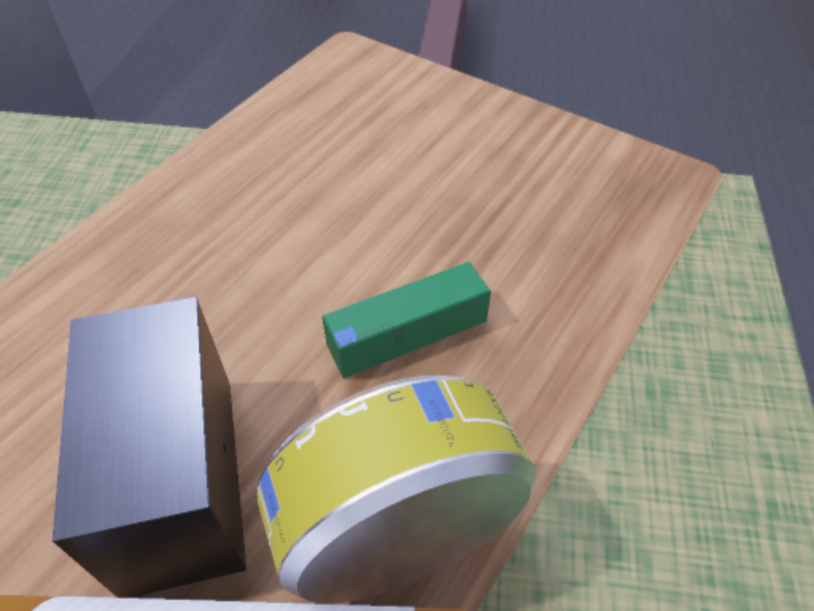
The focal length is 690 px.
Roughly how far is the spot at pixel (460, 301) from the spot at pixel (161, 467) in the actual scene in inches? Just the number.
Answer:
5.5
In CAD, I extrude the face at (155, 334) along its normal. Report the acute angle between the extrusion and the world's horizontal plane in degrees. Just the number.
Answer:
90
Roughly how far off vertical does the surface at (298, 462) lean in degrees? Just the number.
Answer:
49
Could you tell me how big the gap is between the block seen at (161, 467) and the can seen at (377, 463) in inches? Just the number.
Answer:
0.5
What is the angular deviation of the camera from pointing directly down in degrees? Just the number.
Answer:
38
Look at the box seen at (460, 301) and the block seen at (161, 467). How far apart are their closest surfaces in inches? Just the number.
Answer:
1.8
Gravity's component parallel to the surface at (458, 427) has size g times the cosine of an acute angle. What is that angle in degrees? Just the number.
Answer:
65
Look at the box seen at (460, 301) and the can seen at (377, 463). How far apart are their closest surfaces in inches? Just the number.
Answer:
2.2
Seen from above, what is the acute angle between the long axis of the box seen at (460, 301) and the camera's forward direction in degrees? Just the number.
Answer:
64
